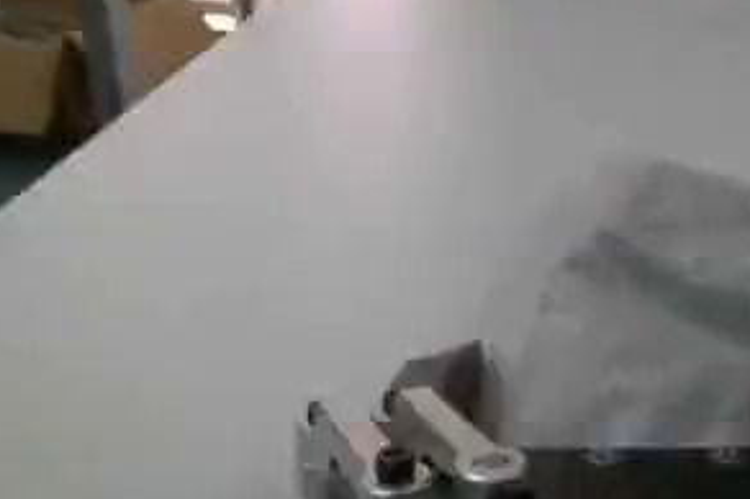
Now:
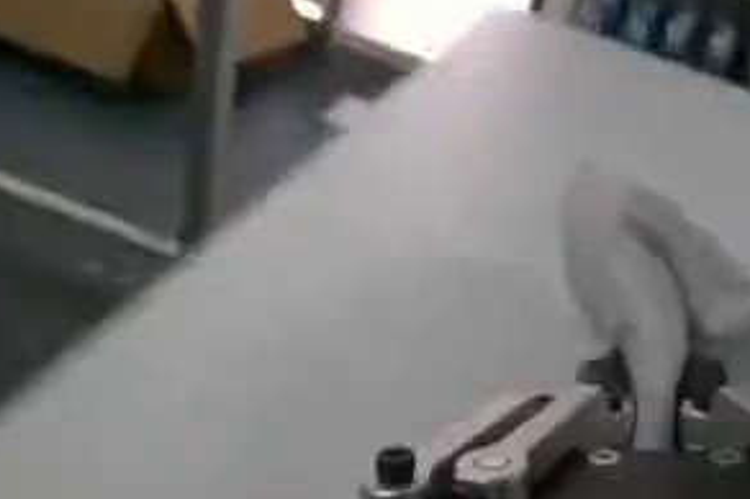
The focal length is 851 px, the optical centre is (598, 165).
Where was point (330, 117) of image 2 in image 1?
hidden
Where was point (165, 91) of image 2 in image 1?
[82, 129]
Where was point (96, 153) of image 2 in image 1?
hidden
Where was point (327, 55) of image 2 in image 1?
hidden
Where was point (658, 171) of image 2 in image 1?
[540, 62]
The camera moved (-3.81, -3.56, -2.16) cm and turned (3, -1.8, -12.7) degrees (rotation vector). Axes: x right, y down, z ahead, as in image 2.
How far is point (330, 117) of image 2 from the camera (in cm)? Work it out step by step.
In image 1: hidden, so can't triangulate
Estimated depth ≈ 197.6 cm
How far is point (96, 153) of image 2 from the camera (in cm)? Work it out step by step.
In image 1: hidden, so can't triangulate
Estimated depth ≈ 158.9 cm
